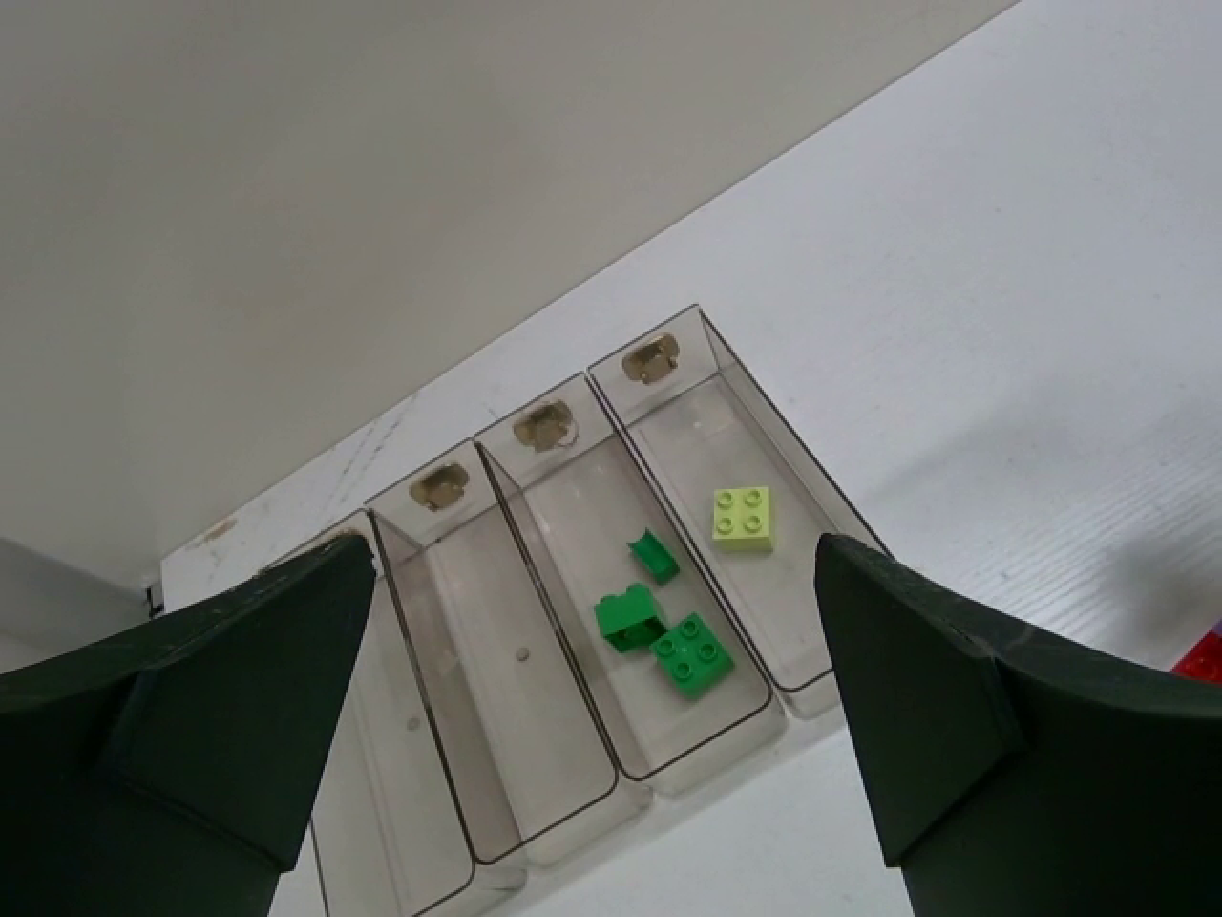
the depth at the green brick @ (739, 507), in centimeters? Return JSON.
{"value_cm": 42.3}
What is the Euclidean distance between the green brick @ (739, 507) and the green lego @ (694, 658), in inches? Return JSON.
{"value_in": 3.5}
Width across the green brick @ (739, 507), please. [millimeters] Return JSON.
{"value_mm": 31}
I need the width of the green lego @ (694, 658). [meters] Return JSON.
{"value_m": 0.031}
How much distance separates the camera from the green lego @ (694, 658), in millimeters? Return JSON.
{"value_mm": 388}
